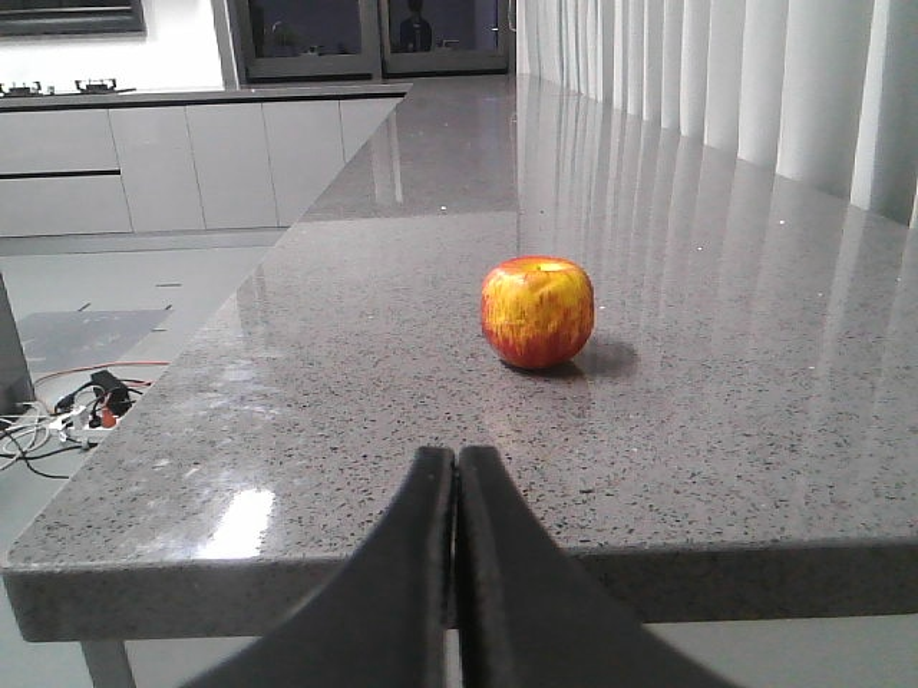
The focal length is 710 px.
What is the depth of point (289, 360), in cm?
48.2
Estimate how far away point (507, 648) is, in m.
0.067
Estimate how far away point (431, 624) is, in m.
0.072
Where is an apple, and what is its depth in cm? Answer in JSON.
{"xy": [538, 310], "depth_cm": 41.9}
